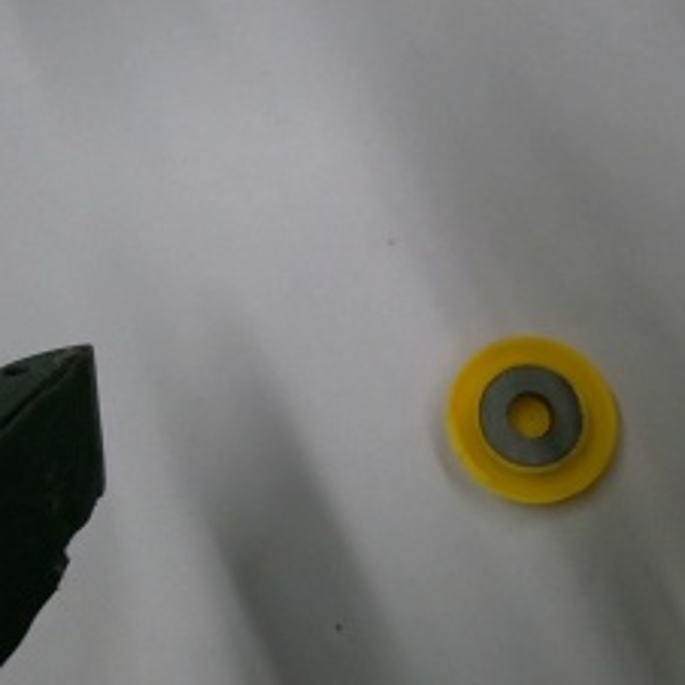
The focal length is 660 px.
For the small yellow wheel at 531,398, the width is 0.030 meters.
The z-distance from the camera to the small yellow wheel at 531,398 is 0.120 meters.
